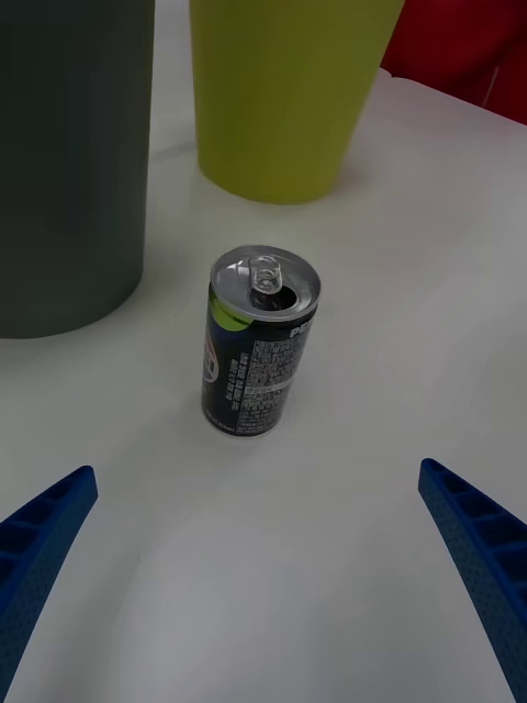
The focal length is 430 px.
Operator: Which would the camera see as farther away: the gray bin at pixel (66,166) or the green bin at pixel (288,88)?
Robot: The green bin
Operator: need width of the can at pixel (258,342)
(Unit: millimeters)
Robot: 50 millimeters
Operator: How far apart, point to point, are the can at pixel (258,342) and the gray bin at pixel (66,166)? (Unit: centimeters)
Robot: 13.2 centimeters
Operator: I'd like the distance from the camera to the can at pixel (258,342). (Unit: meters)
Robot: 0.195 meters
